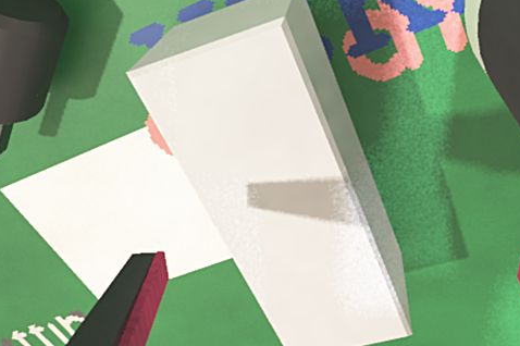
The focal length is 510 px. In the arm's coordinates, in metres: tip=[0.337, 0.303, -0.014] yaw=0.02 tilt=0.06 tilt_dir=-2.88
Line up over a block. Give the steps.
Block: at (280, 170)
Where the gripper would land: (345, 195)
Error right in the image ≈ -0.015 m
Error up in the image ≈ 0.006 m
Image right, in the arm's axes = (cos(yaw), sin(yaw)) = (cos(0.02), sin(0.02)) = (1.000, 0.020)
Image up, in the arm's axes = (-sin(yaw), cos(yaw)) = (-0.020, 1.000)
Move = error right * image right + error up * image up = -0.015 * (1.000, 0.020) + 0.006 * (-0.020, 1.000) = (-0.015, 0.006) m
New position = tip + move = (0.337, 0.303) + (-0.015, 0.006) = (0.322, 0.309) m
Distance to move = sqrt((-0.015)^2 + 0.006^2) = 0.016 m
Lined up before moving (within 0.02 m)? 0.016 < 0.02, so yes
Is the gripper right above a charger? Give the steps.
Charger: at (14, 51)
Where the gripper would land: (345, 195)
Error right in the image ≈ -0.075 m
Error up in the image ≈ 0.028 m
Image right, in the arm's axes = (cos(yaw), sin(yaw)) = (cos(0.02), sin(0.02)) = (1.000, 0.020)
Image up, in the arm's axes = (-sin(yaw), cos(yaw)) = (-0.020, 1.000)
Move = error right * image right + error up * image up = -0.075 * (1.000, 0.020) + 0.028 * (-0.020, 1.000) = (-0.076, 0.026) m
New position = tip + move = (0.337, 0.303) + (-0.076, 0.026) = (0.261, 0.329) m
Distance to move = sqrt((-0.076)^2 + 0.026^2) = 0.080 m
Lined up (within 0.02 m)? 0.080 >= 0.02, so no
